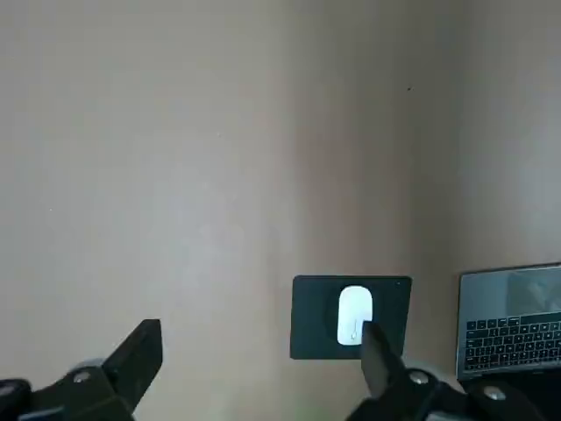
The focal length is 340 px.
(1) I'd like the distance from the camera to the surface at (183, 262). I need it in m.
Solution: Looks like 0.564 m.
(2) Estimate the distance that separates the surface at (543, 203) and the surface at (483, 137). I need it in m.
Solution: 0.162 m or so.
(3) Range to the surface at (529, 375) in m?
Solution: The camera is 0.637 m from the surface at (529, 375).
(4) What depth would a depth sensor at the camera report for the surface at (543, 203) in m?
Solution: Estimated at 0.570 m.
